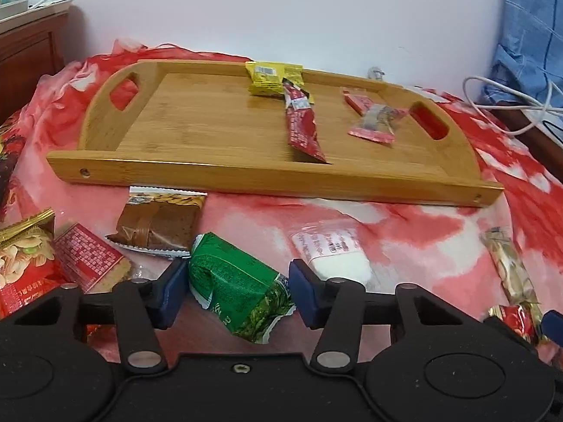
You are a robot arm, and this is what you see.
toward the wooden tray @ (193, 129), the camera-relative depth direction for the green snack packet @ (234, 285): farther
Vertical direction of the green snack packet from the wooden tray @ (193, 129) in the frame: down
